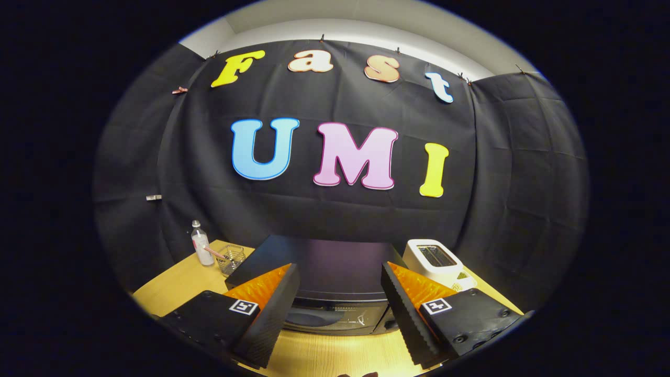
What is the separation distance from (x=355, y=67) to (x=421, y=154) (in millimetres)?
639

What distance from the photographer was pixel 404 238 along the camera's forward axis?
0.822 meters

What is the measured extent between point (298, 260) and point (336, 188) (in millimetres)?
472

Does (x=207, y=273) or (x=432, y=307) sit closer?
(x=432, y=307)

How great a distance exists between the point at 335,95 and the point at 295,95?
0.619 feet

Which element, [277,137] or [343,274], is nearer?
[343,274]

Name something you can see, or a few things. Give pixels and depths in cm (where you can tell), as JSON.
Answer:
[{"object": "black box-shaped toaster oven", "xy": [335, 273], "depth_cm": 28.7}, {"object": "small wire basket", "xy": [231, 259]}, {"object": "white slot toaster", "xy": [433, 259], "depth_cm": 39.8}, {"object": "pale wooden tabletop", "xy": [335, 356]}, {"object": "clear plastic bottle", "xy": [200, 244]}]

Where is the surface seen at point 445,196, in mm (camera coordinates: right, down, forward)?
(578, 6, 823)

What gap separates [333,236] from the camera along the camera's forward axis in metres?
0.780

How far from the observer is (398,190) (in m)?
0.780

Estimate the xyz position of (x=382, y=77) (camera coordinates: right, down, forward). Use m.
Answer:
(0.229, -0.736, 0.690)

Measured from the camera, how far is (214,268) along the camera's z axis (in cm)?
44.4

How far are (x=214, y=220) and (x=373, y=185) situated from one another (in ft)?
2.654

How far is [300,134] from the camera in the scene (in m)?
0.692

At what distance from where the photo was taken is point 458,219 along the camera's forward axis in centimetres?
86.6

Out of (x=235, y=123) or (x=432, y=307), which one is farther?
(x=235, y=123)

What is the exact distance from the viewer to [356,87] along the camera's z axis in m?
0.681

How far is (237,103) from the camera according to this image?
2.028 feet
